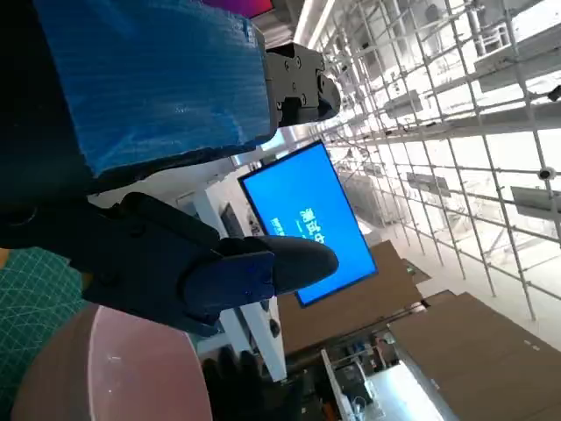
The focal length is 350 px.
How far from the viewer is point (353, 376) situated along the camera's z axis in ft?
9.696

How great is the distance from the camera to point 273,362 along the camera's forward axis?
1219mm

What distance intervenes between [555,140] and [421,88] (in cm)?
181.4

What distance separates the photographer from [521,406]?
6.502 feet

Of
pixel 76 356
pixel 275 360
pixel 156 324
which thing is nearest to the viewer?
pixel 76 356

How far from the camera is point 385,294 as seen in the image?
4.333 meters

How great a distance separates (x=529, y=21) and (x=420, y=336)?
8.192 ft

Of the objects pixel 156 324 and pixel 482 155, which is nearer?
pixel 156 324

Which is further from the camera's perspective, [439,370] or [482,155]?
[482,155]

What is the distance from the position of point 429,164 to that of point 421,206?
0.932 metres

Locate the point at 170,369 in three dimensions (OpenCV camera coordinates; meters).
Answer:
(-0.114, 0.165, 0.359)

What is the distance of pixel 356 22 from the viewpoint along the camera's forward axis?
192.16 inches

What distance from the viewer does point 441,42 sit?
11.238 feet

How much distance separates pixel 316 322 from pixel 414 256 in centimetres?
214.8

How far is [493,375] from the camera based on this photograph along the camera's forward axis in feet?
7.345

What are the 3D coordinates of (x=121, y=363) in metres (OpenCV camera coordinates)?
(-0.156, 0.149, 0.337)

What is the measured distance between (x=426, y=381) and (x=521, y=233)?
196.8cm

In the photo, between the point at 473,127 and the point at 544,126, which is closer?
the point at 544,126

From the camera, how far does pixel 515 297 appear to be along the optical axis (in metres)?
3.622

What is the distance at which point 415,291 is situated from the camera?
4332mm

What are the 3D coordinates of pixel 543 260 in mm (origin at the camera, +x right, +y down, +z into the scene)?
(2518, 450, 3240)

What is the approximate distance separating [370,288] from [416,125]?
2.196m

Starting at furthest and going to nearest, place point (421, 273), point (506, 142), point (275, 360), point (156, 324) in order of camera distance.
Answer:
point (421, 273) → point (506, 142) → point (275, 360) → point (156, 324)
